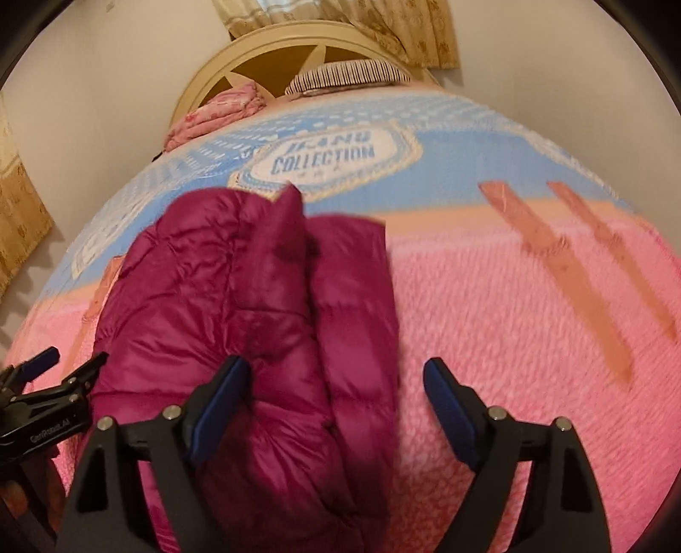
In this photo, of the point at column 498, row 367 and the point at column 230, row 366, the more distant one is the point at column 498, row 367.
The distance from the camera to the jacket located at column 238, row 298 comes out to 5.0 in.
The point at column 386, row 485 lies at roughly 3.5 in from the camera.
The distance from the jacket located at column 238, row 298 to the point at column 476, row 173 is 12.8 in.
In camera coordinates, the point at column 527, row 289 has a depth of 6.1 in.
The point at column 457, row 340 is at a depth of 5.8 in.
